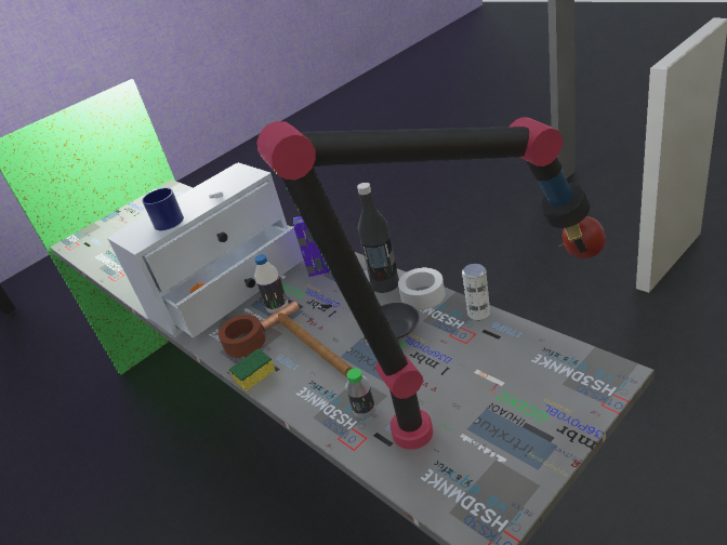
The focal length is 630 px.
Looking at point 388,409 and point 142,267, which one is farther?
point 142,267

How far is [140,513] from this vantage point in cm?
204.3

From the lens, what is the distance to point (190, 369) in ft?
8.467

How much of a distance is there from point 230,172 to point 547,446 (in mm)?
1127

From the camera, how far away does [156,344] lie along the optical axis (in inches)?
107.05

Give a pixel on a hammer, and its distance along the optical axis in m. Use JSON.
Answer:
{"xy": [304, 335], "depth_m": 1.537}

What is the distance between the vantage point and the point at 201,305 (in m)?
1.617

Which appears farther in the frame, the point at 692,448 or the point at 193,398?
the point at 193,398

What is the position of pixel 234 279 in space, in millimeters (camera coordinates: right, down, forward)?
(-346, 19, 1668)

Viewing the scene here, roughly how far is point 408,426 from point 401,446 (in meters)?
0.047

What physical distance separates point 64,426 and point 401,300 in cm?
163.5

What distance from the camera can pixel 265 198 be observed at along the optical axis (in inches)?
68.39

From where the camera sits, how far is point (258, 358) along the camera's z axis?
4.853 feet

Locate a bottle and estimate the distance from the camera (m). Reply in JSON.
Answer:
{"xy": [359, 394], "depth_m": 1.279}

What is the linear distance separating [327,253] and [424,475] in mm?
498

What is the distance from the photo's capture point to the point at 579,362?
1.334 meters

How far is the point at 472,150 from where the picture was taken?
38.25 inches

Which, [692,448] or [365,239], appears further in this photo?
[692,448]

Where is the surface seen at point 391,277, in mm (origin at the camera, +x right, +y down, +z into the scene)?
(71, 12, 1632)
